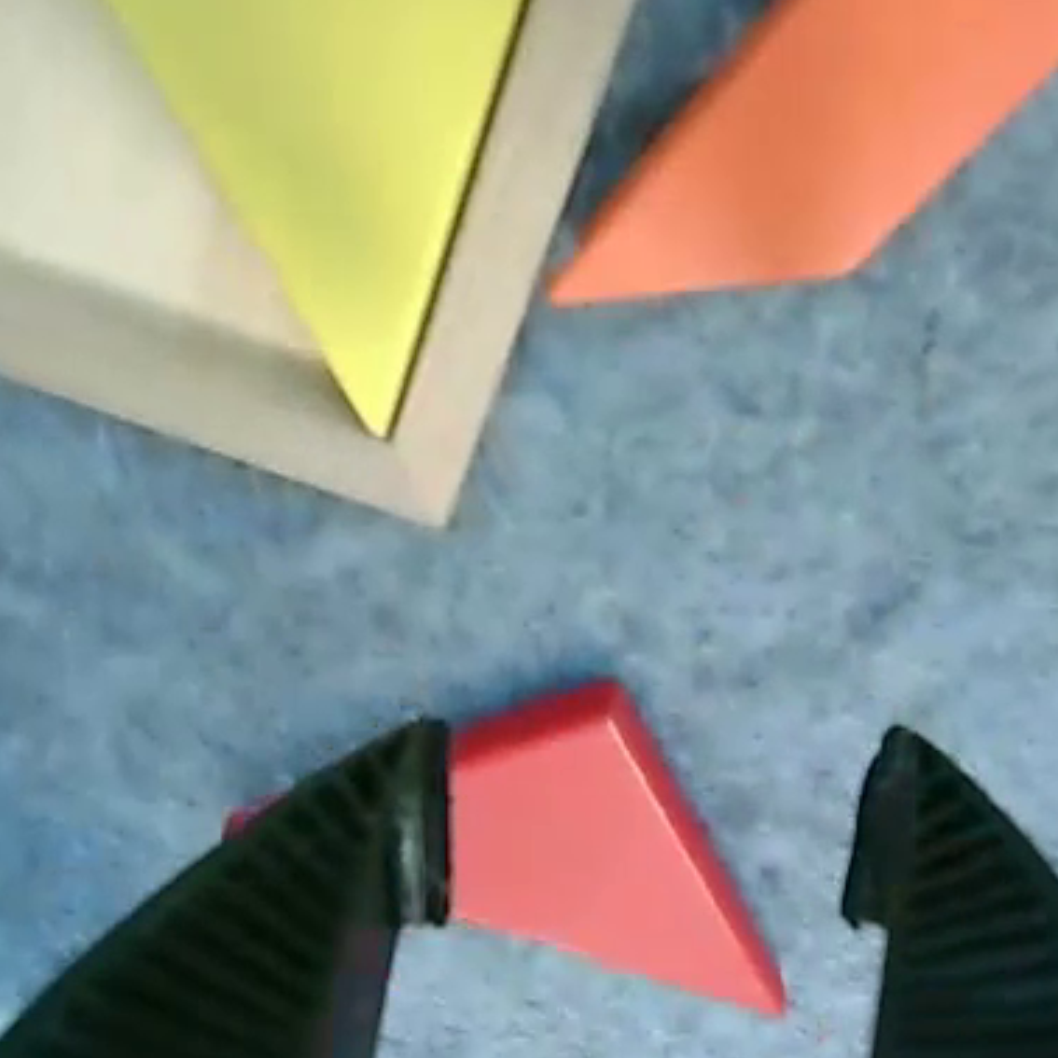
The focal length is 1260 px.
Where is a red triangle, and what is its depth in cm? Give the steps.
Location: (600, 849)
Endpoints: (504, 933), (701, 826)
Span in pixels = sqrt((701 - 504)**2 + (933 - 826)**2) = 224 px
Physical span ~ 3.6 cm
Depth = focal length * physical span / span in pixels = 1260 * 3.6 / 224 = 20.2 cm
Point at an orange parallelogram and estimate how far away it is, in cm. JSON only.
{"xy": [874, 90], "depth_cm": 13.1}
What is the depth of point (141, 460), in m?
0.173
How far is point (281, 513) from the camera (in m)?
0.175
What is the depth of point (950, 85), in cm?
13.0
